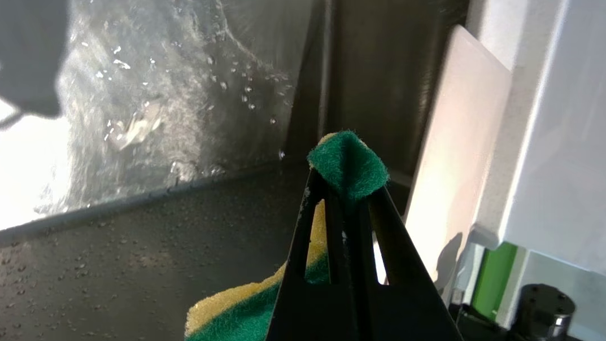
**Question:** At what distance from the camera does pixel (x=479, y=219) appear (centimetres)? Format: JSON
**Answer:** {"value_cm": 63.4}

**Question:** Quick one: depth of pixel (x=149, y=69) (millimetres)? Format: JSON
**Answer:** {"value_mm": 378}

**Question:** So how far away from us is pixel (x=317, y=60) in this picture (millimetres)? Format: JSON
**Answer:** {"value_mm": 538}

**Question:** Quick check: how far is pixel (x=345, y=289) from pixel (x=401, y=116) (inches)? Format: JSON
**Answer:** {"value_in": 17.6}

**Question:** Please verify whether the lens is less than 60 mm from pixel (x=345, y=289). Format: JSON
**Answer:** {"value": false}

